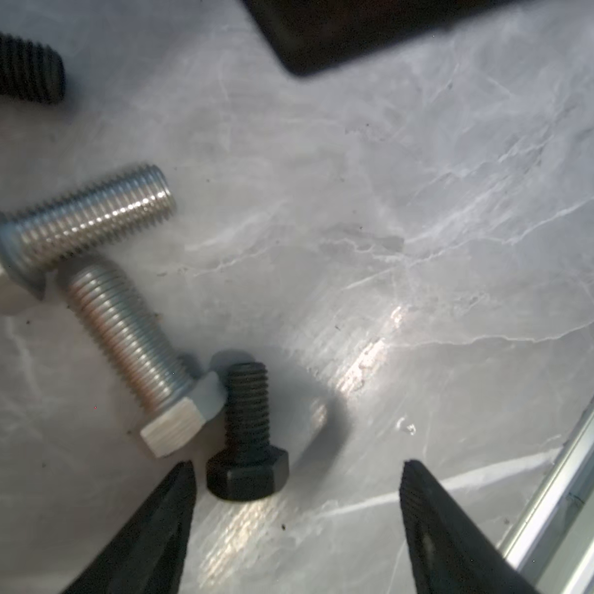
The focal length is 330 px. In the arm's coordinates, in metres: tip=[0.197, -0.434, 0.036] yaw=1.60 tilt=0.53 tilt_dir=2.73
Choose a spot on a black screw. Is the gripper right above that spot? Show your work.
Black screw: at (247, 447)
Going straight down, the gripper lands at: (291, 472)
Gap right in the picture ~ -0.013 m
Gap up in the picture ~ 0.008 m
Picture right, in the arm's axes = (cos(yaw), sin(yaw)) = (cos(1.60), sin(1.60)) = (-0.029, 1.000)
Picture up, in the arm's axes = (-sin(yaw), cos(yaw)) = (-1.000, -0.029)
Move = gap right * picture right + gap up * picture up = -0.013 * (-0.029, 1.000) + 0.008 * (-1.000, -0.029) = (-0.008, -0.013) m
Target = tip + move = (0.197, -0.434) + (-0.008, -0.013) = (0.189, -0.447) m
Distance to move = sqrt((-0.008)**2 + (-0.013)**2) = 0.015 m
Lined up (within 0.02 m)? 0.015 < 0.02, so yes
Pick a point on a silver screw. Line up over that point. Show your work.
Silver screw: at (139, 349)
Going straight down, the gripper lands at: (291, 472)
Gap right in the picture ~ -0.042 m
Gap up in the picture ~ 0.036 m
Picture right, in the arm's axes = (cos(yaw), sin(yaw)) = (cos(1.60), sin(1.60)) = (-0.029, 1.000)
Picture up, in the arm's axes = (-sin(yaw), cos(yaw)) = (-1.000, -0.029)
Move = gap right * picture right + gap up * picture up = -0.042 * (-0.029, 1.000) + 0.036 * (-1.000, -0.029) = (-0.035, -0.043) m
Target = tip + move = (0.197, -0.434) + (-0.035, -0.043) = (0.162, -0.477) m
Distance to move = sqrt((-0.035)**2 + (-0.043)**2) = 0.055 m
Lined up to begin with (within 0.02 m)? 0.055 >= 0.02, so no
